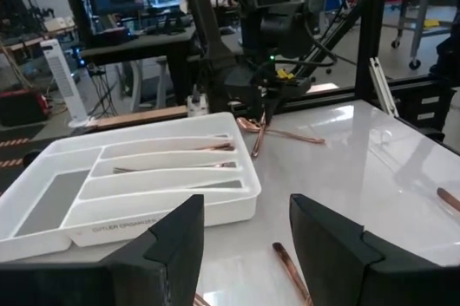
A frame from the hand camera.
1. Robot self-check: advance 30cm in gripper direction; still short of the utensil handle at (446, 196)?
No.
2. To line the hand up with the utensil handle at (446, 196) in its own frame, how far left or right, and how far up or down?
Shift 28cm right and 12cm down.
